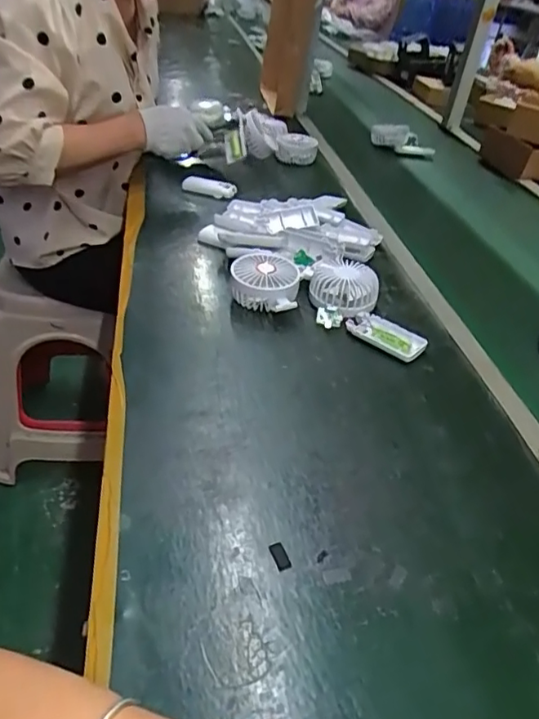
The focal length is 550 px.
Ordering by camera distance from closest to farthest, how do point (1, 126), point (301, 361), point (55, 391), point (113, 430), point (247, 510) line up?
1. point (247, 510)
2. point (113, 430)
3. point (301, 361)
4. point (1, 126)
5. point (55, 391)

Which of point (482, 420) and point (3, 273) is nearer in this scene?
point (482, 420)

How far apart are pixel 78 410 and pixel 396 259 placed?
1.110 m

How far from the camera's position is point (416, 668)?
1.215 ft

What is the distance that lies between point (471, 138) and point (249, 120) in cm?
81.2

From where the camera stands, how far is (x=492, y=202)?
119.6 centimetres

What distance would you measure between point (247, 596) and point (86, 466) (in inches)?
38.26

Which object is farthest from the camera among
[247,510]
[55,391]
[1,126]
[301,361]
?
[55,391]

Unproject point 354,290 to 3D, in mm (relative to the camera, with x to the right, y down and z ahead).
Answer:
(107, -87, 701)

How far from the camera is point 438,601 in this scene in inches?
16.18

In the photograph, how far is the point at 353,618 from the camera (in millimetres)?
398

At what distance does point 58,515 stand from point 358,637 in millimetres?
1001

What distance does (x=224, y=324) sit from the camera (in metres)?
0.690

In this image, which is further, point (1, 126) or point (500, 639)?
point (1, 126)

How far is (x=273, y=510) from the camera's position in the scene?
466 mm

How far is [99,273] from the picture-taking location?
39.90 inches

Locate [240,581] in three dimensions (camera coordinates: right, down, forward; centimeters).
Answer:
(-2.2, 16.6, 41.3)

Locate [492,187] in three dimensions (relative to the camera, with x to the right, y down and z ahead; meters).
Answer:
(0.508, -0.391, 1.257)

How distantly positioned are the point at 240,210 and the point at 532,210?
2.136 ft

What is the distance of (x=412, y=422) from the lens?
56.8 centimetres

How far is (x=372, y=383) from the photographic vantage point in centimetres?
61.3

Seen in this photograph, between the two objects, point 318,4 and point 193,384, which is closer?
point 193,384

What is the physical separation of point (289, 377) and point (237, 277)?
0.532 feet
